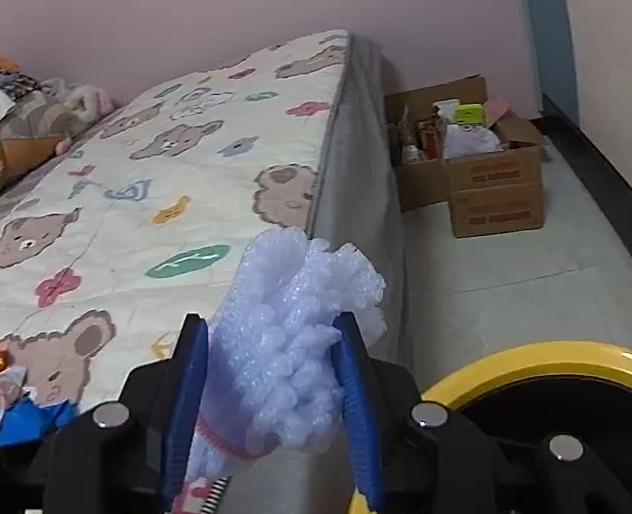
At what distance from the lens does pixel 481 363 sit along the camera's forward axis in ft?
1.114

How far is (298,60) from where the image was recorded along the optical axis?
1256mm

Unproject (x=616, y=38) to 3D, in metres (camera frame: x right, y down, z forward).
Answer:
(0.704, -0.468, 0.815)

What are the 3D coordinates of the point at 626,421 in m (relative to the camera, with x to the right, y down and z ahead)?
(0.252, 0.139, 0.299)

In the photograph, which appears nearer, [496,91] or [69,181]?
[69,181]

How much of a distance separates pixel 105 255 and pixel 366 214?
397 mm

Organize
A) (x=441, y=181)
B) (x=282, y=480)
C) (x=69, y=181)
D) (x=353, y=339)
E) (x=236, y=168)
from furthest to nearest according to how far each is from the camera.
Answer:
(x=441, y=181)
(x=69, y=181)
(x=236, y=168)
(x=282, y=480)
(x=353, y=339)

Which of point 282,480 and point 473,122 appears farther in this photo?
point 473,122

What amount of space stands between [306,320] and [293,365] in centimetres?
1.1

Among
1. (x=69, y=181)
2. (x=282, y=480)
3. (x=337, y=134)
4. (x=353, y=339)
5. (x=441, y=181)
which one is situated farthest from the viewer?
(x=441, y=181)

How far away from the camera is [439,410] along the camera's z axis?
8.5 cm

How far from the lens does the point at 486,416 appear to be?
345 millimetres

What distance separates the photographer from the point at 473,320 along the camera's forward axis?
1090mm

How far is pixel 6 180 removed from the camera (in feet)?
4.207

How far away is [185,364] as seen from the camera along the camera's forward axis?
0.098 meters

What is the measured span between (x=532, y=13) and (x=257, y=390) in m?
1.684

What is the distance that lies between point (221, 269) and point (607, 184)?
3.765ft

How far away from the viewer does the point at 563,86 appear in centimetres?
129.3

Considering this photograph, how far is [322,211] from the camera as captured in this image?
594mm

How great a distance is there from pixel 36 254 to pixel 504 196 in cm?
115.4

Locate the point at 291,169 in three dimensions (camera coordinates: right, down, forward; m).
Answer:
(-0.035, -0.128, 0.677)

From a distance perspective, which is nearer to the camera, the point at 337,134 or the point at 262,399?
the point at 262,399

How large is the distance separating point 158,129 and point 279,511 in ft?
3.560
